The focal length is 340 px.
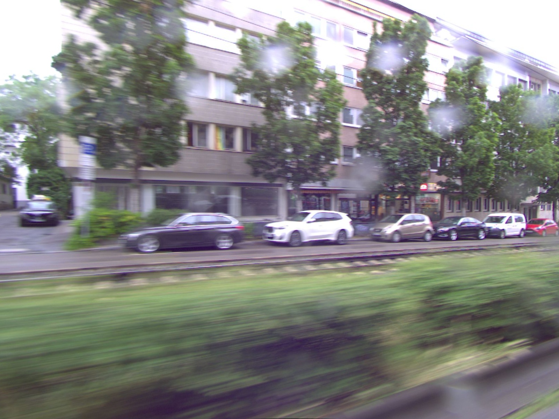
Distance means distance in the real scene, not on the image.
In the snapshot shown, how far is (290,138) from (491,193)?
79.9ft

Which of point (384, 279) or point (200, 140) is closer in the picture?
point (384, 279)

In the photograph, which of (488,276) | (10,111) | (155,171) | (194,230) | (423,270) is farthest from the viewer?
(10,111)

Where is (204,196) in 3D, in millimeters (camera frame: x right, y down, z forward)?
(-5800, -970, 27019)

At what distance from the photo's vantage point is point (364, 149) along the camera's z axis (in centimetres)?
2167

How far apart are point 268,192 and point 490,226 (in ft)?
51.9

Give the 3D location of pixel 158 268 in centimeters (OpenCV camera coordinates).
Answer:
(-293, 138, 848)

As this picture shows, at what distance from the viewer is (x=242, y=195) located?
94.4 feet

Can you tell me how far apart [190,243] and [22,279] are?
6116mm

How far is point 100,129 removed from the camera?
14.0 metres

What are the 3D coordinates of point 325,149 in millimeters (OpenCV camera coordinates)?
(2646, -3320, 19801)

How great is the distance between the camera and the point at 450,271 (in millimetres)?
3315

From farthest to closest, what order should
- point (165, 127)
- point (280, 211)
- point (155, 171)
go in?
1. point (280, 211)
2. point (155, 171)
3. point (165, 127)

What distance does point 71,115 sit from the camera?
46.3ft

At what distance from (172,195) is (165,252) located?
75.3ft

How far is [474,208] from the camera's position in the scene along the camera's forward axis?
3424 centimetres

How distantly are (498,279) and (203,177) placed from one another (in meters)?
19.0

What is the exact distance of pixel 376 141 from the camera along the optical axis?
23220 mm

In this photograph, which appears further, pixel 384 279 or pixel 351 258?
pixel 351 258

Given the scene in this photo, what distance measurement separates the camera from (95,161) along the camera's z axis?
1568 cm

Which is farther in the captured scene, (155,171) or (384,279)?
(155,171)

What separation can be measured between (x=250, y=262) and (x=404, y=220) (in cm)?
1216

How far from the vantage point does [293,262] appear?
10.1 meters
